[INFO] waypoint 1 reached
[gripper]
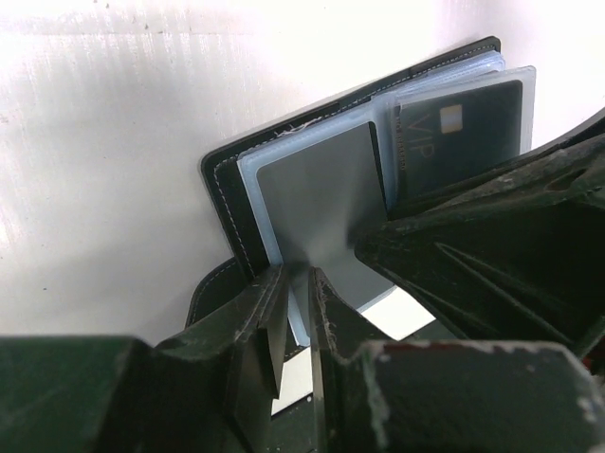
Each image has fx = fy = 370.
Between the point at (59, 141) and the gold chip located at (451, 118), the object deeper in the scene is the gold chip located at (451, 118).
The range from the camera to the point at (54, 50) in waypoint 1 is 9.4 centimeters.
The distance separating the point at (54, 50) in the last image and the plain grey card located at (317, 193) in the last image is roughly 9.1 centimeters.
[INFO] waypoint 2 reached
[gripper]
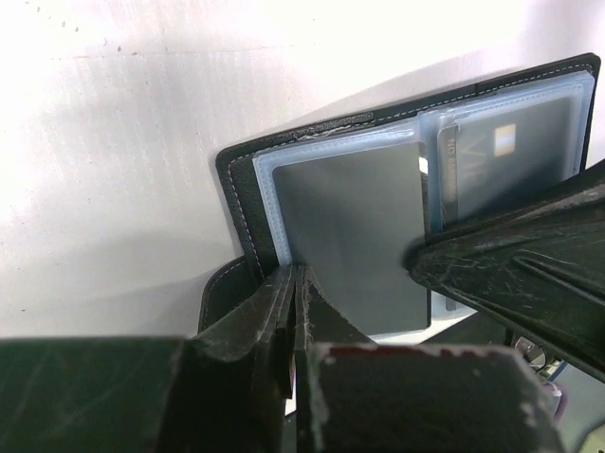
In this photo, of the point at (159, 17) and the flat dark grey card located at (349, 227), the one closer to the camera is the point at (159, 17).
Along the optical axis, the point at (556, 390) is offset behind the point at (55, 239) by 26.5 centimeters.
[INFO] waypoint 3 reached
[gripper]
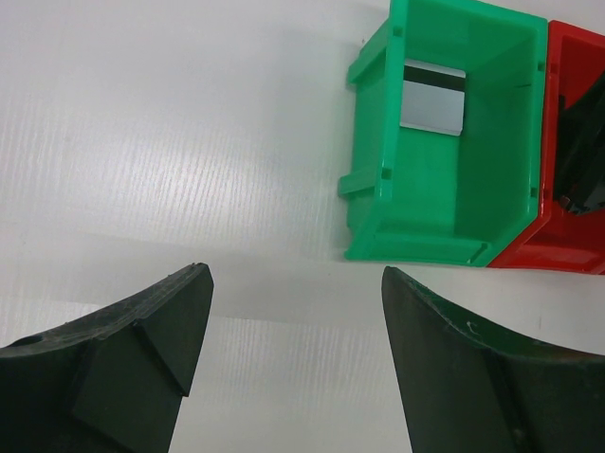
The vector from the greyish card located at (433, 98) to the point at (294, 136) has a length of 12.5 centimeters.
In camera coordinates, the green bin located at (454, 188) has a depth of 32.8 centimeters.
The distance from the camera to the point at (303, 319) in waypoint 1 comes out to 16.5 centimeters.
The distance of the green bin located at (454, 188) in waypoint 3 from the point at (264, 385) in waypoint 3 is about 23.1 centimeters.
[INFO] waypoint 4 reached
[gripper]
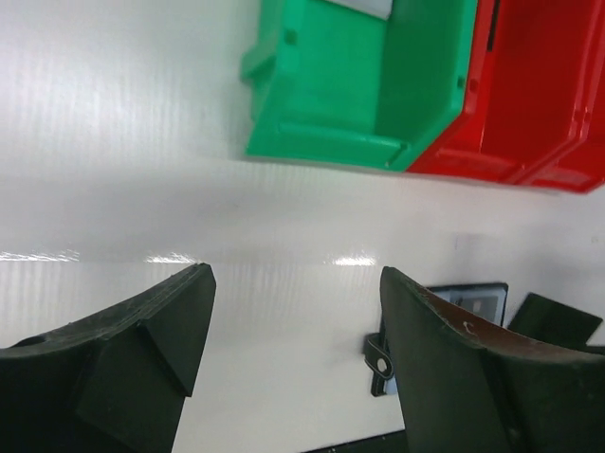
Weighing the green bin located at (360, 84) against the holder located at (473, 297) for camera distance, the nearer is the green bin.
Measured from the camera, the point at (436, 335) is 8.0 centimeters away.
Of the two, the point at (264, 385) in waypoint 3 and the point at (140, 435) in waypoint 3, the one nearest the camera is the point at (140, 435) in waypoint 3.
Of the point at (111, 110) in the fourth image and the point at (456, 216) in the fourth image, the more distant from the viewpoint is the point at (456, 216) in the fourth image.
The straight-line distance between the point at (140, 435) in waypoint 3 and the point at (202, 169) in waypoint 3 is 21.6 centimeters.
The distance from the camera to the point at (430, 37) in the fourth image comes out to 24.1 centimeters.
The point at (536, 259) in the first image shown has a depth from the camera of 11.0 centimeters.
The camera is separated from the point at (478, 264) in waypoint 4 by 36.9 centimeters.
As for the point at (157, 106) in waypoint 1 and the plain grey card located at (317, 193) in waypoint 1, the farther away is the plain grey card located at (317, 193) in waypoint 1.
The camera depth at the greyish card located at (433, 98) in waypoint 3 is 31.5 centimeters.
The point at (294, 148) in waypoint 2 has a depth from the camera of 13.0 centimeters.
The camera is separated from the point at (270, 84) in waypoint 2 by 12.4 centimeters.
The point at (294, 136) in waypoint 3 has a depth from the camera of 29.6 centimeters.
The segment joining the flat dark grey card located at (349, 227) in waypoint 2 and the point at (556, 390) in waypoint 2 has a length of 37.6 centimeters.
